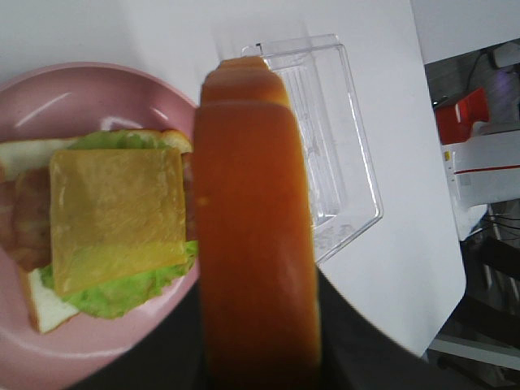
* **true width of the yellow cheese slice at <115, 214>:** 8.3 centimeters
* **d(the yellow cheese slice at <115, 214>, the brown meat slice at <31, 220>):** 4.6 centimeters
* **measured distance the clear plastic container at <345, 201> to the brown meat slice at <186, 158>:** 24.1 centimeters
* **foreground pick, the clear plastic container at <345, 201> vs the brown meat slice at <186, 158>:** the brown meat slice
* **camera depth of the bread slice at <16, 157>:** 22.7 centimeters
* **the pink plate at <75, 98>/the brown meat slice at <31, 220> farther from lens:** the pink plate
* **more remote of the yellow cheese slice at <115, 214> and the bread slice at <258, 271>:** the yellow cheese slice
